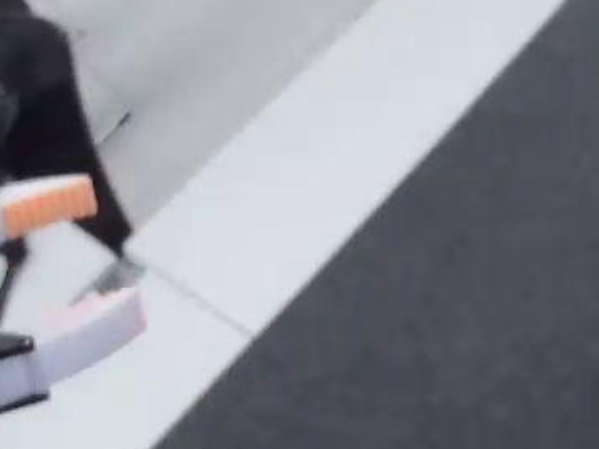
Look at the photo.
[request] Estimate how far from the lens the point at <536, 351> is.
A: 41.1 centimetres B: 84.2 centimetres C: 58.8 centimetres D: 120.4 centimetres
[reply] C
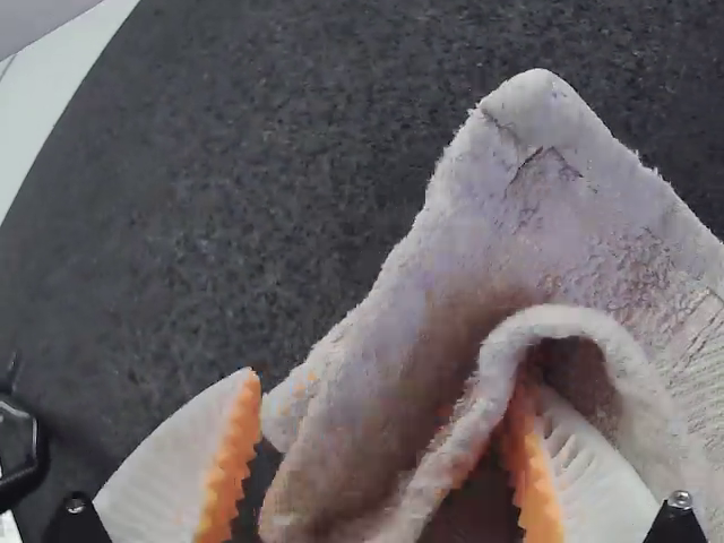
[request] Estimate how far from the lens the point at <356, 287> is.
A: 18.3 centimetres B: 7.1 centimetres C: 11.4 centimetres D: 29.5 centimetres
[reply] A
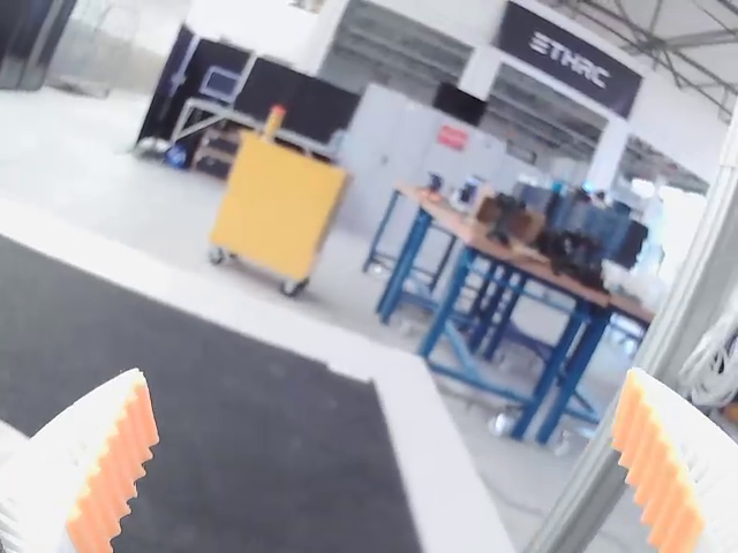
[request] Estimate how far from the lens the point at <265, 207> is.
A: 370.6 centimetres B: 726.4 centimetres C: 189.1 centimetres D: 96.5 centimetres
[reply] A
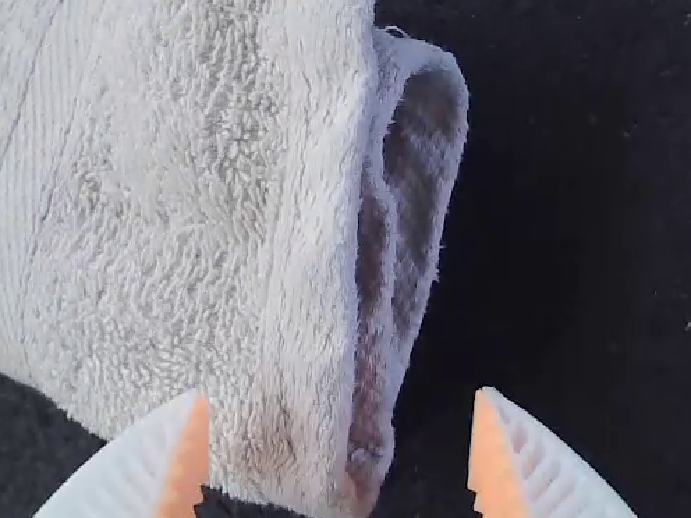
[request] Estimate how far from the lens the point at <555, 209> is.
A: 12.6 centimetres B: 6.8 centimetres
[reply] A
